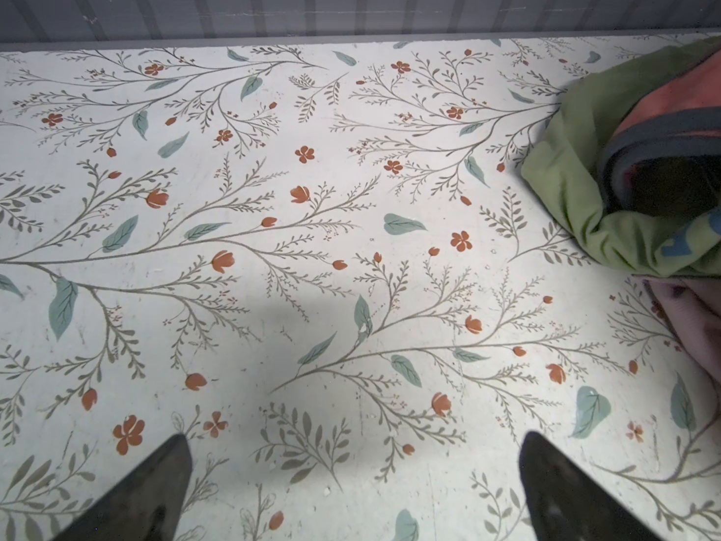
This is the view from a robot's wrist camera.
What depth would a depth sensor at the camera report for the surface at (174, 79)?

Roughly 29.9 cm

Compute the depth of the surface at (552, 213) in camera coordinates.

Roughly 26.3 cm

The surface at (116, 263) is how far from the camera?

Roughly 21.9 cm

